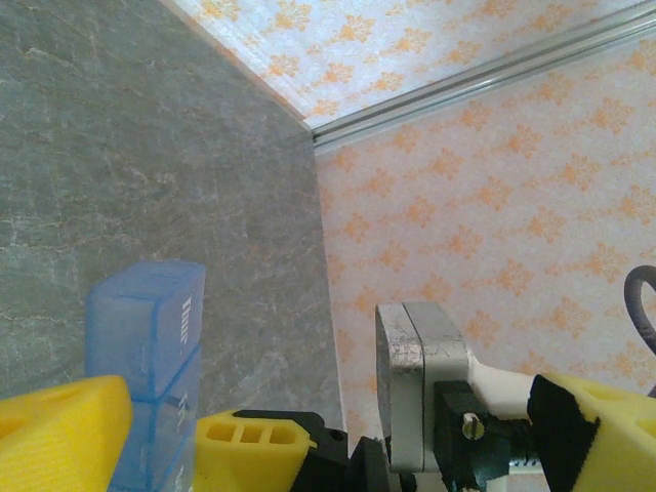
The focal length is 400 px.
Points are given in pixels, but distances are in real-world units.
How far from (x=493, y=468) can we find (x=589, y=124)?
0.672m

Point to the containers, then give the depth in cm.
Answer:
(144, 339), 9.7 cm

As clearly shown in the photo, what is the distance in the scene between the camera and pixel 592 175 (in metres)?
0.598

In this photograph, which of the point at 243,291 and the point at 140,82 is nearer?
the point at 140,82

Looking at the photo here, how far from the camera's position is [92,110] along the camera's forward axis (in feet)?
1.119

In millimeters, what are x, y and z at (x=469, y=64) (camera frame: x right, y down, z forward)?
(244, -304, 665)

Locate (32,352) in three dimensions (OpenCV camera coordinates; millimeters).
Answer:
(-190, 69, 261)

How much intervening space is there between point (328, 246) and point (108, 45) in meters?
0.498

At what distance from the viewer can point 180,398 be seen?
119mm

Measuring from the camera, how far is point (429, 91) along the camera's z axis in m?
0.708

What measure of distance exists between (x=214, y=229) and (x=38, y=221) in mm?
185

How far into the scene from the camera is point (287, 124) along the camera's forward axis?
0.670 metres

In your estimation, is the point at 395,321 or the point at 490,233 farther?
the point at 490,233

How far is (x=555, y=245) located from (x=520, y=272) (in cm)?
6.4

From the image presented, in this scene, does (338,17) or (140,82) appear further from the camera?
(338,17)

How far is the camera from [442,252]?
0.683 metres

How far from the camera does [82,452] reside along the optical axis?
0.077 m

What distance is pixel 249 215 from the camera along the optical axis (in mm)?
514
